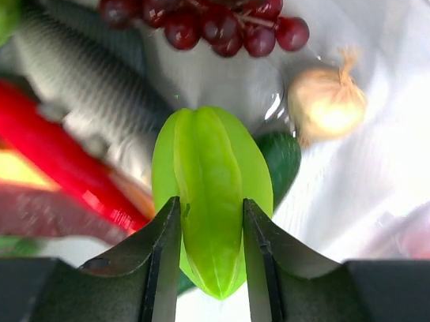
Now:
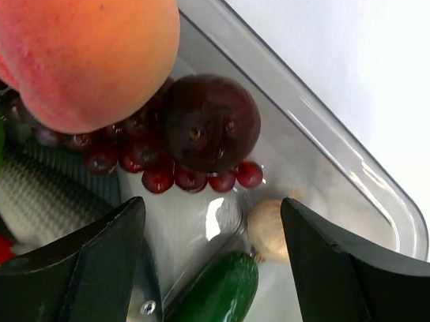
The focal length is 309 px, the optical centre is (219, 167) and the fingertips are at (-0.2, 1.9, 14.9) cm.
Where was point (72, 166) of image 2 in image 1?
[95, 28]
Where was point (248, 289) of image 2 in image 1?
[287, 169]
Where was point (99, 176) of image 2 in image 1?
[121, 36]
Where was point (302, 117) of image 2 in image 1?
out of view
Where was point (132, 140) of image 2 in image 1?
out of view
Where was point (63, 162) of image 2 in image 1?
[85, 23]
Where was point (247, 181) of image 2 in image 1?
[288, 40]
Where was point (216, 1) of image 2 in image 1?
out of view
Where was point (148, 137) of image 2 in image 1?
out of view
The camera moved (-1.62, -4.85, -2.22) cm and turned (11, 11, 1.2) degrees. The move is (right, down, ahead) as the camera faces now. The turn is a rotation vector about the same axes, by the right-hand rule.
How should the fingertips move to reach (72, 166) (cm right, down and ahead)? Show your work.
Match in image 1: (95, 28)
Lens distortion: small
Corrected for the turn = (95, 28) rotated by (-11, -11, -1.2) degrees = (28, 88)
Shift in y = 88 - 166 = -78 px
Pixels from centre = 88 - 167 = -79 px
Depth = (focal length * move down - pixels from centre * move ahead) / shift = (309 * (-4.85) - (-79) * (-2.22)) / (-78) = (-1498.65 - 175.38) / (-78) = -1674.03 / (-78) = 21.5 cm
Right of the camera = (x - centre x) * depth / focal length = (72 - 219) * 21.5 / 309 = -10.2 cm
Down from the camera = (y - centre y) * depth / focal length = (166 - 167) * 21.5 / 309 = -0.1 cm
From the fingertips = (right, down, depth) - fingertips = (-10.2, -0.1, 21.5) - (-0.2, 1.9, 14.9) = (-10.0, -2.0, 6.6) cm
Would closing now pinch that exact spot? no
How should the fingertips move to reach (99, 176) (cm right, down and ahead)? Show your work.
Match in image 1: (121, 36)
Lens distortion: small
Corrected for the turn = (121, 36) rotated by (-11, -11, -1.2) degrees = (57, 97)
Shift in y = 97 - 176 = -79 px
Pixels from centre = 97 - 167 = -70 px
Depth = (focal length * move down - pixels from centre * move ahead) / shift = (309 * (-4.85) - (-70) * (-2.22)) / (-79) = (-1498.65 - 155.4) / (-79) = -1654.05 / (-79) = 20.9 cm
Right of the camera = (x - centre x) * depth / focal length = (99 - 219) * 20.9 / 309 = -8.1 cm
Down from the camera = (y - centre y) * depth / focal length = (176 - 167) * 20.9 / 309 = 0.6 cm
From the fingertips = (right, down, depth) - fingertips = (-8.1, 0.6, 20.9) - (-0.2, 1.9, 14.9) = (-7.9, -1.3, 6.0) cm
Would closing now pinch that exact spot? no
